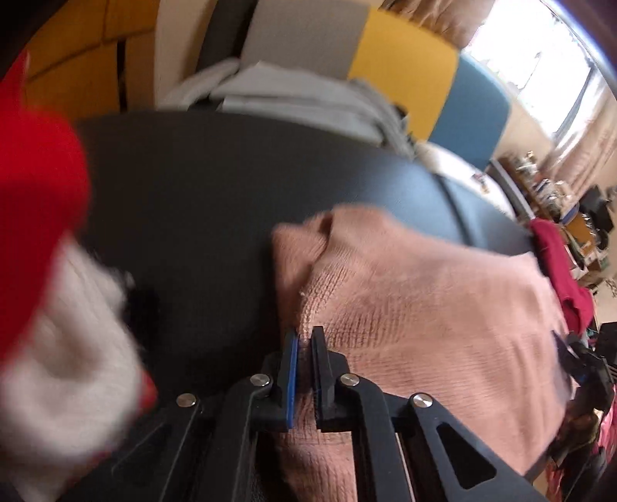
> From the camera, how far is the pink knitted sweater at (417, 304)? (Unit: centimetres) Leave out the unit.
13.7
> Need depth of the point at (263, 438) from the camera. (Unit: centimetres) Leave out the unit.
10.5
> Give the depth of the dark table at (216, 185) relative to the camera. (Unit: centimetres) Leave out the unit.
20.4
> Give me the range from the camera to the point at (287, 72). (Unit: centimetres) Leave out the unit.
51.8
> How much distance lies between the dark table at (216, 185) and the pink knitted sweater at (417, 304), point to point? (Unit: centimetres) Leave out the unit.
19.6
> How far back from the point at (289, 271) is the point at (255, 254) along the optical axis? (Unit: centimetres) Leave out the unit.
3.0
